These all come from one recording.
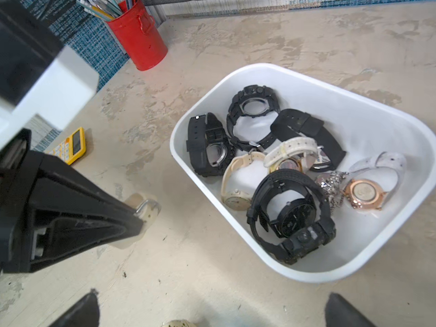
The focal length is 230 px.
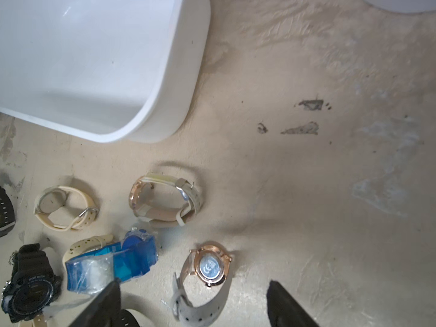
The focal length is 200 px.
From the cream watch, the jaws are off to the right as seen in the photo.
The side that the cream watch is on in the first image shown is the right.
